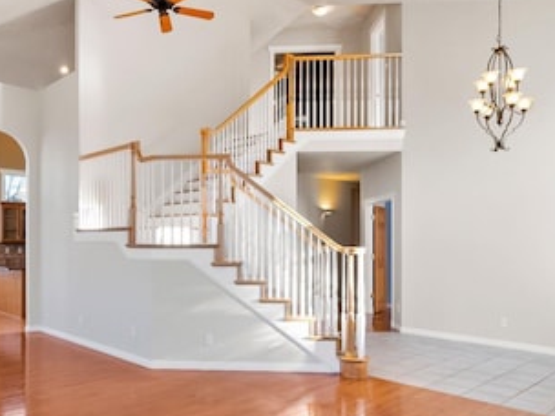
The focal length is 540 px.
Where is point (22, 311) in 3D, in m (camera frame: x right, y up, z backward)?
(-4.36, -1.76, -8.66)

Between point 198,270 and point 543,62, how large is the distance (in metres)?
5.21

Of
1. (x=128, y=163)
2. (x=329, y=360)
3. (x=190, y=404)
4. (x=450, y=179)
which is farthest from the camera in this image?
(x=450, y=179)

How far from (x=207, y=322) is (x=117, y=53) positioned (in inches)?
164

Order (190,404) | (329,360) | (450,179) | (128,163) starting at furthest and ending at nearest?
1. (450,179)
2. (128,163)
3. (329,360)
4. (190,404)

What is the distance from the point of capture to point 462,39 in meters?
8.15

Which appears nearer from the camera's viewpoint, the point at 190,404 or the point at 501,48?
the point at 190,404

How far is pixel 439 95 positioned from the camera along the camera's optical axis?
26.7 feet

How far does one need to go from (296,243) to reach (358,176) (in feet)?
18.4

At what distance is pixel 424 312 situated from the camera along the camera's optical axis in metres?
8.10

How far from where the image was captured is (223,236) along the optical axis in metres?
5.88

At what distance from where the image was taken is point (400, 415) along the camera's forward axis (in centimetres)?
441

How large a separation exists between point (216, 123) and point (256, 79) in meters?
2.33

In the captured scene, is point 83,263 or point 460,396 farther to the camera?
point 83,263

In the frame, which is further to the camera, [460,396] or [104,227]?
[104,227]

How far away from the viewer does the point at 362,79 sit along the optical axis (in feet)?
28.5

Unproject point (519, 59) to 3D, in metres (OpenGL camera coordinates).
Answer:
(3.06, 1.90, -7.77)

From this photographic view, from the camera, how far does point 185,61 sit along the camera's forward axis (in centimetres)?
833

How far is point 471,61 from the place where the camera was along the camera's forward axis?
8.08 metres

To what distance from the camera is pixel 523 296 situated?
7507mm

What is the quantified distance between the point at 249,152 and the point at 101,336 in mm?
3247

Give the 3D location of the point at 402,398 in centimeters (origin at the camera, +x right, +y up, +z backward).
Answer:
(107, -169, -489)

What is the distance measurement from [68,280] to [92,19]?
3.58 m
